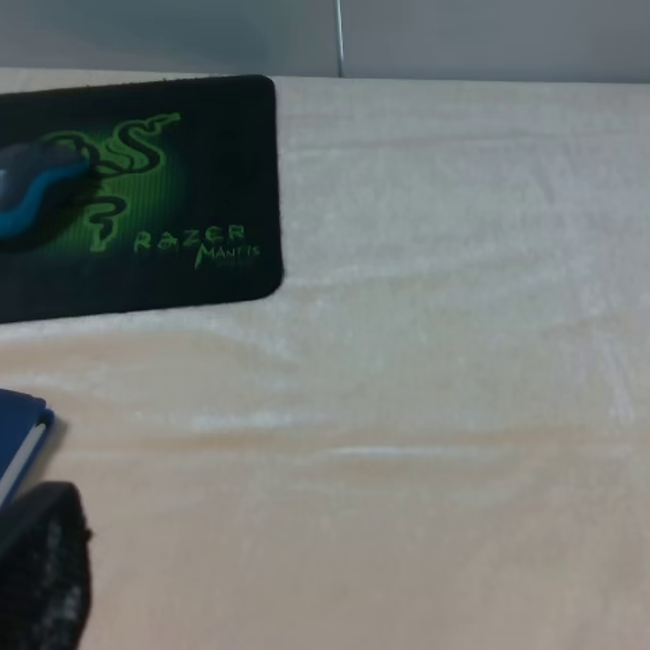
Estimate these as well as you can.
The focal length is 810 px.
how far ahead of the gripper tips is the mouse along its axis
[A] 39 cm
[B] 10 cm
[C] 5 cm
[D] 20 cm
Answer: [A] 39 cm
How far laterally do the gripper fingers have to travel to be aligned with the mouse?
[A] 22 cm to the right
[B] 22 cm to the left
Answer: [B] 22 cm to the left
